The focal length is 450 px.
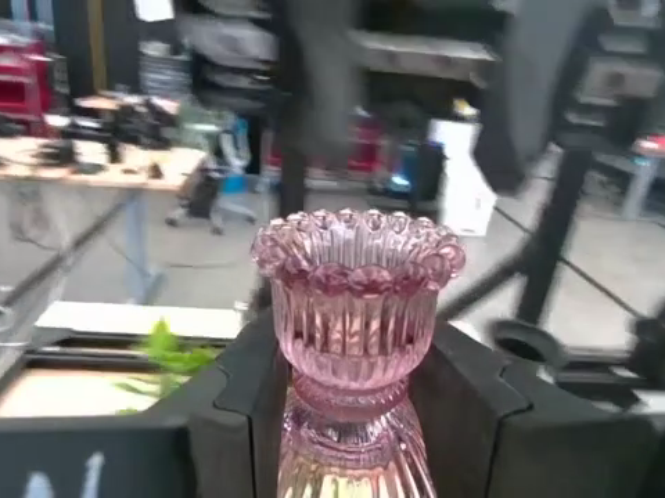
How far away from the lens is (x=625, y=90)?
168mm

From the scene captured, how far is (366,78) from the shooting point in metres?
0.176

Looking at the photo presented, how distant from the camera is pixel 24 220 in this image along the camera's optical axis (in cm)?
214.2

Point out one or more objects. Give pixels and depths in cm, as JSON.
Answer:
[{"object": "narrow waist", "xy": [306, 406], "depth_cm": 8.4}]

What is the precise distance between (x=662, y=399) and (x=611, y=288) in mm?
2866

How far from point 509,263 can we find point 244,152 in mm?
3208

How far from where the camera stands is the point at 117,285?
2.551m

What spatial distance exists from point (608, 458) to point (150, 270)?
2.868m

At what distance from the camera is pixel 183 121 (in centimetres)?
315.3

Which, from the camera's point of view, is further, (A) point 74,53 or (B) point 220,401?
(A) point 74,53

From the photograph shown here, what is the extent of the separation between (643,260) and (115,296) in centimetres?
403.1

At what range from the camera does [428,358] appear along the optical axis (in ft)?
0.283

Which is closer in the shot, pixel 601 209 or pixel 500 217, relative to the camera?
pixel 500 217

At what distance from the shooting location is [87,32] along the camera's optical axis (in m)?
3.975

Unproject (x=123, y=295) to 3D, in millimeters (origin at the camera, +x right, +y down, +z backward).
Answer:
(-1182, 262, -2465)

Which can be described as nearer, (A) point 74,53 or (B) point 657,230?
(A) point 74,53

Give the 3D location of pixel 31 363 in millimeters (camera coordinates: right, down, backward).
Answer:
(-440, 167, -623)

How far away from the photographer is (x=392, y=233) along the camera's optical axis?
0.299 ft
